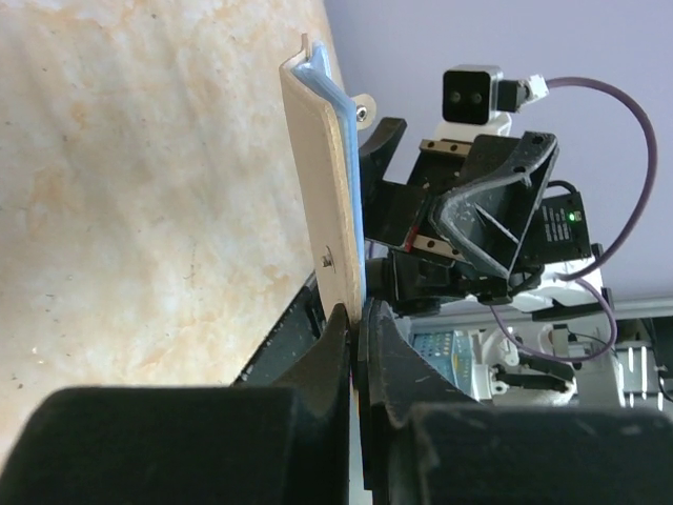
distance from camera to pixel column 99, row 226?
257 mm.
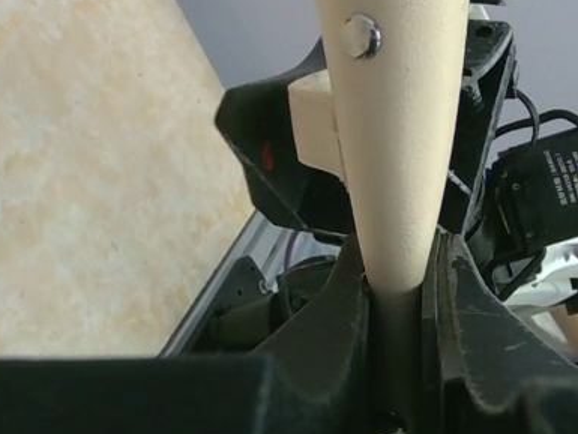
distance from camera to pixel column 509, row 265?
358 mm.
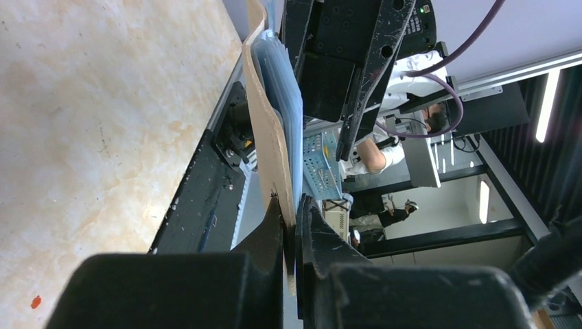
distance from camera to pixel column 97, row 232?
236 mm.
